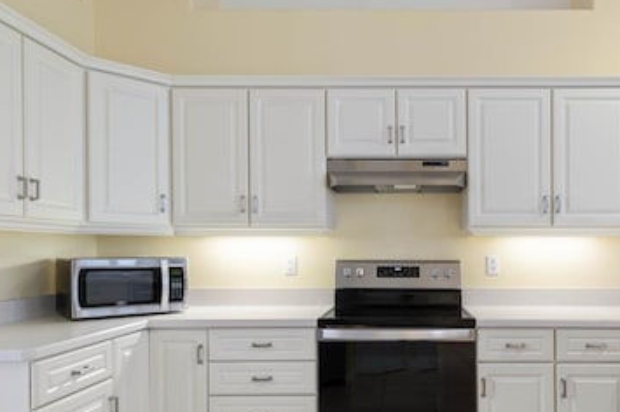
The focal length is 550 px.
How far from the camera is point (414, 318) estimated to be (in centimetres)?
272

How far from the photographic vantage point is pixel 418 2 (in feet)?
11.8

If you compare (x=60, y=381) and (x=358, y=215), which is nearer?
(x=60, y=381)

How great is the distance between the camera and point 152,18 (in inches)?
141

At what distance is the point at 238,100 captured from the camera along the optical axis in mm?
3154

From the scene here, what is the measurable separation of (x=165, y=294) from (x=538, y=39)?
2566 mm

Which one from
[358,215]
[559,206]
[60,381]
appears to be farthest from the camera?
[358,215]

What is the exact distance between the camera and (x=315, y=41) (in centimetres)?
342

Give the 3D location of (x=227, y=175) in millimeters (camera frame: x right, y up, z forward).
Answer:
(-425, 158, 3135)

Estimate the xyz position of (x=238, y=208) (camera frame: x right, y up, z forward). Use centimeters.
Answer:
(-37, -2, 311)

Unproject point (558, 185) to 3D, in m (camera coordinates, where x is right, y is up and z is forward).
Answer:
(1.33, 0.11, 2.82)

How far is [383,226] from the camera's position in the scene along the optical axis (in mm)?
3281

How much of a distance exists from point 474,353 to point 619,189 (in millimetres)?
1198

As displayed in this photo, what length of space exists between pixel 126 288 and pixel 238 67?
1441 millimetres

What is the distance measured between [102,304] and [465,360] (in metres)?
1.80

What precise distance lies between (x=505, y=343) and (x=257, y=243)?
1568 mm

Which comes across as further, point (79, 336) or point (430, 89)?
point (430, 89)

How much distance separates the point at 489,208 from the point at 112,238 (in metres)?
2.23

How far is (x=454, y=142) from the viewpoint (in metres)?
2.93

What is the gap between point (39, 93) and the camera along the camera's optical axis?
2.63m

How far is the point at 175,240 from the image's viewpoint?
3468 mm

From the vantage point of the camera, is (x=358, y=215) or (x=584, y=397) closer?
(x=584, y=397)

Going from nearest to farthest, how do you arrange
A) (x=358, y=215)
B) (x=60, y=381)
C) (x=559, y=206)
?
(x=60, y=381) → (x=559, y=206) → (x=358, y=215)
